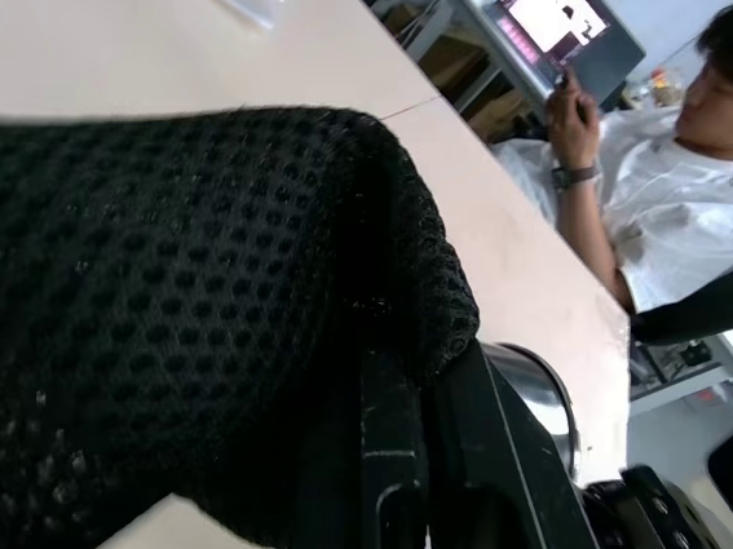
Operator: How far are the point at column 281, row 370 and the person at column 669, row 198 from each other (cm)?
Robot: ~96.0 centimetres
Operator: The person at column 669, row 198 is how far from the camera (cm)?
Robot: ~86.5 centimetres
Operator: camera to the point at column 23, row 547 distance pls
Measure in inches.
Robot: ~2.7 inches
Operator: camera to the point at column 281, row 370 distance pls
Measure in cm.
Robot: ~7.4 centimetres
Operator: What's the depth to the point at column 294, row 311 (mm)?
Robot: ~75 millimetres
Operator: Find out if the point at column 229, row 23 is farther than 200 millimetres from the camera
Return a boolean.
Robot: True
